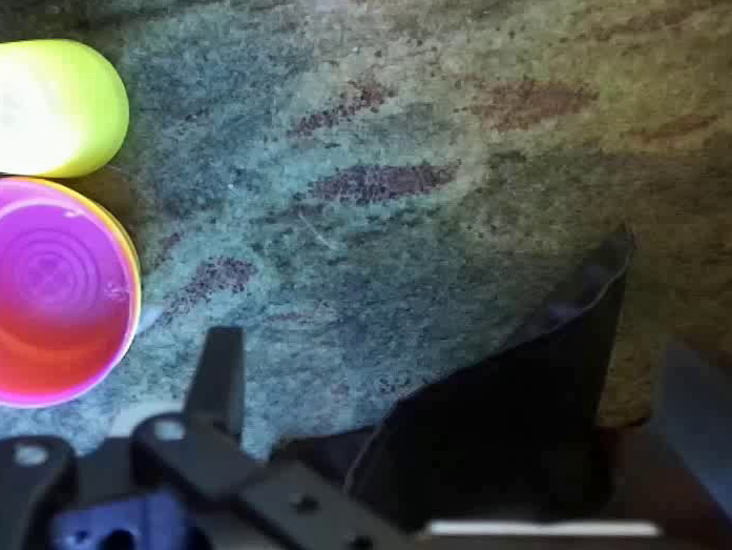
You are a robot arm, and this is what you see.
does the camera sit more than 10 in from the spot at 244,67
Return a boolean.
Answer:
true
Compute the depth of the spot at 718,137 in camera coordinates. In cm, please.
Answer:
The camera is 44.4 cm from the spot at 718,137.
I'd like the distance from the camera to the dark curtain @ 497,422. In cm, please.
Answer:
Roughly 37.6 cm from the viewpoint.
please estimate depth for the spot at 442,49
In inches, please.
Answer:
Close to 16.8 in.
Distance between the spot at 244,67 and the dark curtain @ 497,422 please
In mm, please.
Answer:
That's roughly 232 mm.
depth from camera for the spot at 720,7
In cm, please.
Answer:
Its depth is about 42.8 cm.
